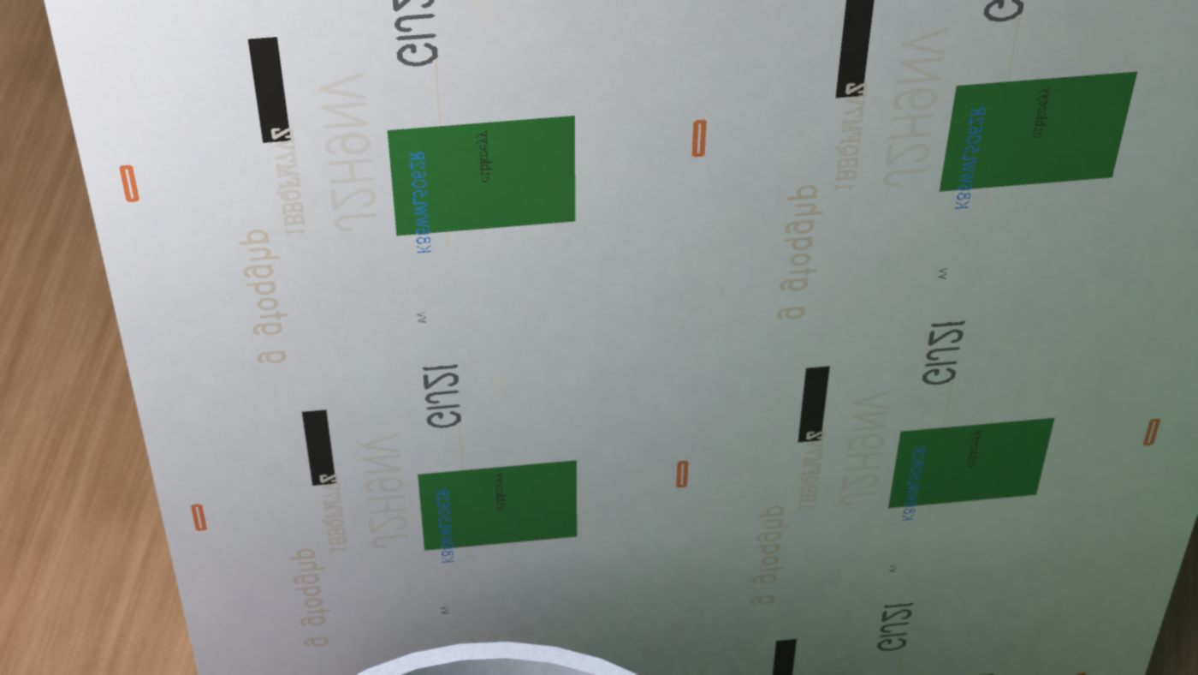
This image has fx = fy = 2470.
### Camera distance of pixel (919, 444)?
40.3 cm

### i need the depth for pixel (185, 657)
49.0 cm

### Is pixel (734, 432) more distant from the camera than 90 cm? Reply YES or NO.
NO

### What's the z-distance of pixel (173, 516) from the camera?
39.5 cm

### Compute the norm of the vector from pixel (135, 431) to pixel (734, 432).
17.8 cm

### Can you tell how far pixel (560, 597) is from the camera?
42.6 cm

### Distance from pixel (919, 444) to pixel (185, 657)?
16.6 cm

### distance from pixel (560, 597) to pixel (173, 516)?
7.0 cm

